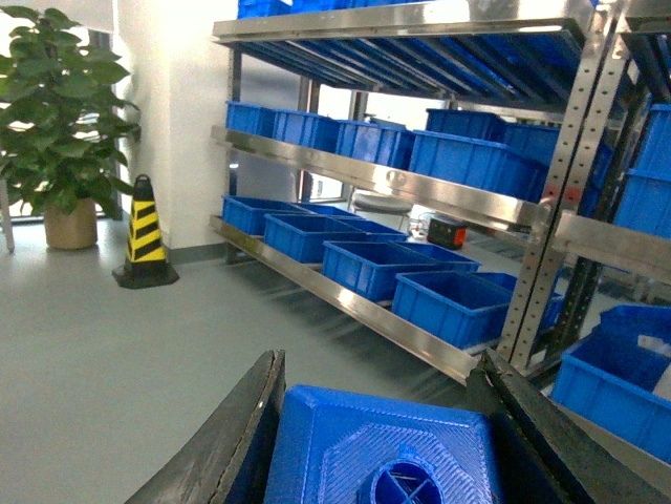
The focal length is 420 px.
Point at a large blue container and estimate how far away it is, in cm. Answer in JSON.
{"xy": [301, 128], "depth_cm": 199.1}
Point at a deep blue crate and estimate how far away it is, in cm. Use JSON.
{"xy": [348, 448], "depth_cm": 7.0}
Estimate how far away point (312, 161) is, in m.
1.928
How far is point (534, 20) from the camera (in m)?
1.204
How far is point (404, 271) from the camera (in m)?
1.891
